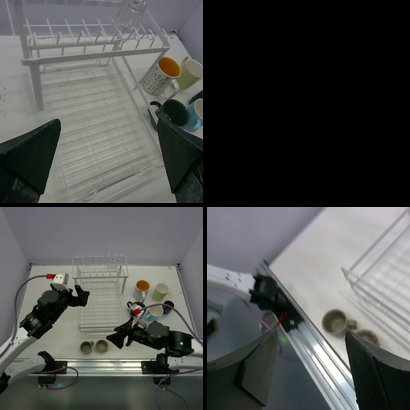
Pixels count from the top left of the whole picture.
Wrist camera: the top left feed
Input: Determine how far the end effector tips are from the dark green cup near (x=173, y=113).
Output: 0.422 m
